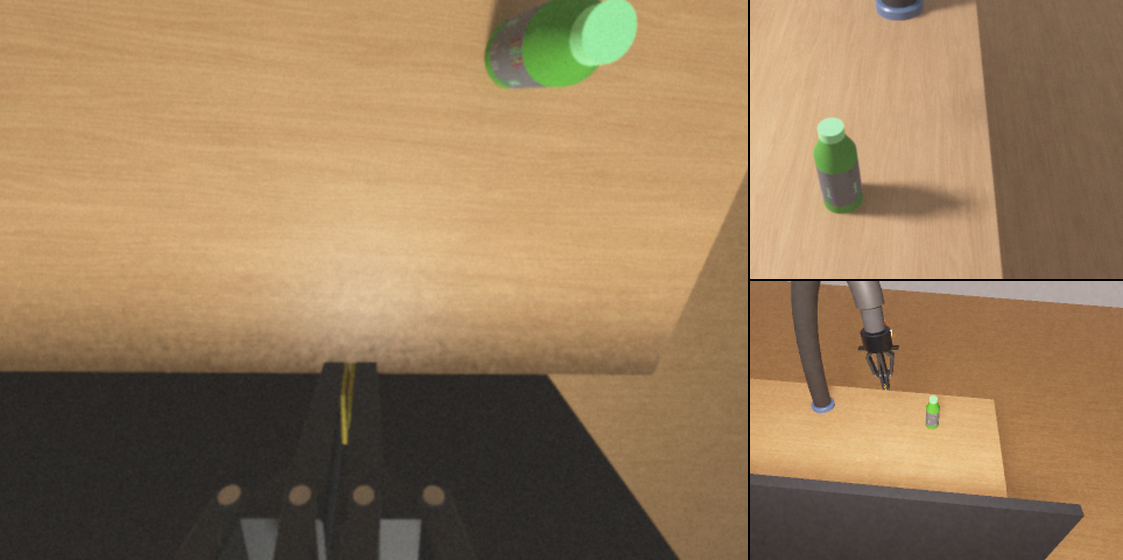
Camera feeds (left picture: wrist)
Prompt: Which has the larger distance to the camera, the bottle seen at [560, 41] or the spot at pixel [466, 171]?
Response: the spot at pixel [466, 171]

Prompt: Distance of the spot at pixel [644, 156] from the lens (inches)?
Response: about 14.5 inches

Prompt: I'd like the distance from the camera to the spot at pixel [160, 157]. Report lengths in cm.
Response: about 34.3 centimetres

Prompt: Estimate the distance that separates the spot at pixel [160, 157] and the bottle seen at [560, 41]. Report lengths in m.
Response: about 0.317 metres

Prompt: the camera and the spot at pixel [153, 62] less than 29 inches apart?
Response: yes

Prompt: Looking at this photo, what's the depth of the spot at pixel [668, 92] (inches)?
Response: about 13.5 inches

